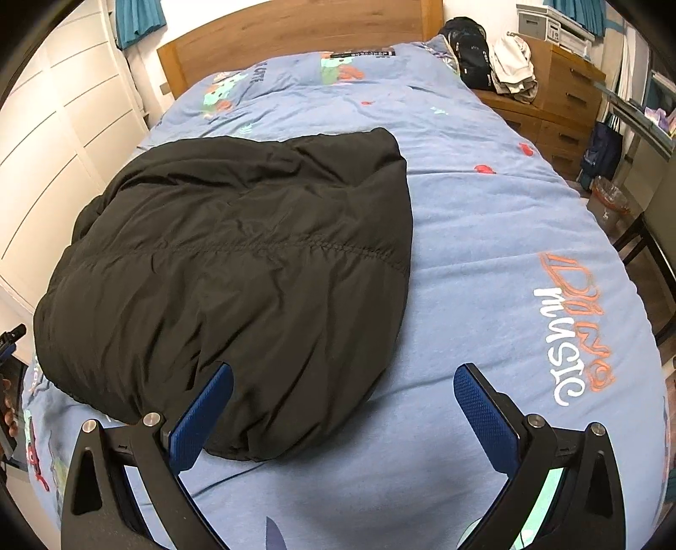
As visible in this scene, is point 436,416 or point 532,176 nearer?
point 436,416

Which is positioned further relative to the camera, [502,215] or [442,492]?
[502,215]

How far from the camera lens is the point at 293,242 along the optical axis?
169 mm

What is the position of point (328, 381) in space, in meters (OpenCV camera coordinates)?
(-0.009, 0.050, 0.134)

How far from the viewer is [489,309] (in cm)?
23.3

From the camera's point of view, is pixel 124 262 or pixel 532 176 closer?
pixel 124 262

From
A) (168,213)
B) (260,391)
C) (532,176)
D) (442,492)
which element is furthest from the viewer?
(532,176)

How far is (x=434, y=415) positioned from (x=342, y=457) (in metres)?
0.082

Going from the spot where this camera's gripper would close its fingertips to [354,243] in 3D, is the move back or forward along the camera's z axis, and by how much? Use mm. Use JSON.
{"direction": "forward", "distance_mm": 41}

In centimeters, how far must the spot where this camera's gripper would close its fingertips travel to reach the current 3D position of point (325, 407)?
3.0

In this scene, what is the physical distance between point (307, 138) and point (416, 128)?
328 mm

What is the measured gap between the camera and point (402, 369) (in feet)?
0.698

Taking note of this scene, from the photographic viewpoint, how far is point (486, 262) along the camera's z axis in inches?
10.33

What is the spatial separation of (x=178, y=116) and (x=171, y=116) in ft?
0.211

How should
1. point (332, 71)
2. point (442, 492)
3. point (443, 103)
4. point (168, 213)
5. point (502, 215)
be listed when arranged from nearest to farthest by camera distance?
point (442, 492) < point (168, 213) < point (502, 215) < point (443, 103) < point (332, 71)

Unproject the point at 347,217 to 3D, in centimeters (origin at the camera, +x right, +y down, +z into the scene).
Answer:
(0.2, -4.9, 18.0)

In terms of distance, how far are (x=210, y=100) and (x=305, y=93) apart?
1.566 ft

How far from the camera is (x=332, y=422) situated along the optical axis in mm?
133

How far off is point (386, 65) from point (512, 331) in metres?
1.038

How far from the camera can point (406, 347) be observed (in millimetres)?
223

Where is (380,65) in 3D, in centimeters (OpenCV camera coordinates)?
(13.7, -85.8, 73.0)

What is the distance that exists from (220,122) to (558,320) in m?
0.974

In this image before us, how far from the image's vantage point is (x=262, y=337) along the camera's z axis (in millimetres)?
136

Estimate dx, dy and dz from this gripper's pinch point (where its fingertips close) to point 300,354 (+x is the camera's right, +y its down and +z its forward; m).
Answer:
(-0.025, -0.001, 0.006)

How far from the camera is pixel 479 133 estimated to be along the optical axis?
17.89 inches

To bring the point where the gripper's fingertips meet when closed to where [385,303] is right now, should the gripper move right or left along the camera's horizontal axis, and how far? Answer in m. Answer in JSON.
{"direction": "right", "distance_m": 0.024}

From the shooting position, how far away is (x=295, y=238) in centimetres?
17.0
